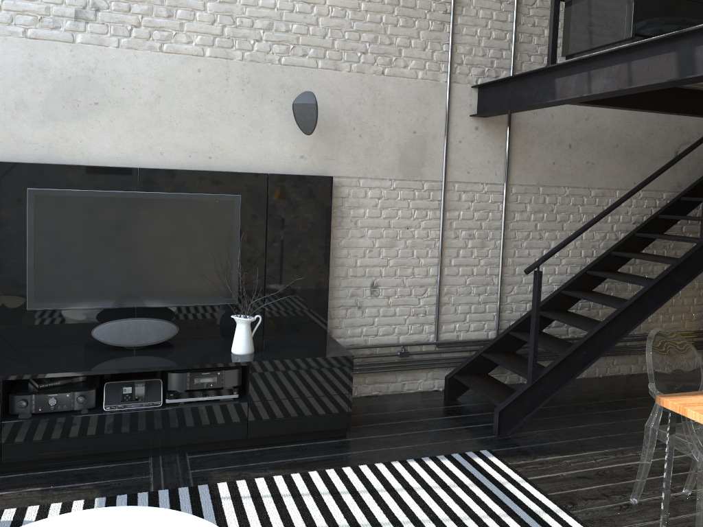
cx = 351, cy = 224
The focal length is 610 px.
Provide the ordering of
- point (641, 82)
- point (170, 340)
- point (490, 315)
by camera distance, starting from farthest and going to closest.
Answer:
point (490, 315), point (170, 340), point (641, 82)

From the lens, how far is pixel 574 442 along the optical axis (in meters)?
4.09

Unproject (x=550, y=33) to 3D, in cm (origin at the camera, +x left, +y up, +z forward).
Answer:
(-131, 125, 399)

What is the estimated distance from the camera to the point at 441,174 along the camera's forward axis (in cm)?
487

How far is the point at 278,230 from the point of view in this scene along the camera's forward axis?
4374mm

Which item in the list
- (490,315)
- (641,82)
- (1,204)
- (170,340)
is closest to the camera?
(641,82)

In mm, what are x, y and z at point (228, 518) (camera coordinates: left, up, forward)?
(603, -1449, 2990)

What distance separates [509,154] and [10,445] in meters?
4.02

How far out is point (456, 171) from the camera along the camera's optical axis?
4.91m

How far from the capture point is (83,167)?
3.92 m

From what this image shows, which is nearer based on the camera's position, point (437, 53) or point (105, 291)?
point (105, 291)

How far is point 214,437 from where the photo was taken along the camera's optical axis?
372 centimetres

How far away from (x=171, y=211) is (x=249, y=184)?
0.57m

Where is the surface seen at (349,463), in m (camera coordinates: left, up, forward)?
(0.01, -1.44, 3.65)

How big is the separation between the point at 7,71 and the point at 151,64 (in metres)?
0.86

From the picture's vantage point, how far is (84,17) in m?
3.94

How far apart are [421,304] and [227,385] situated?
1.79 metres

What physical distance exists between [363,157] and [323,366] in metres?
1.62

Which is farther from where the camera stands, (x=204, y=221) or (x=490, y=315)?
(x=490, y=315)

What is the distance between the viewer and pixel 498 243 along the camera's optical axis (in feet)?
16.7

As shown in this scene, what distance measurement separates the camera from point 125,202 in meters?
3.96

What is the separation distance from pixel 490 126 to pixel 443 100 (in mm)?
479

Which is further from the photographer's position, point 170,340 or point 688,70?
point 170,340
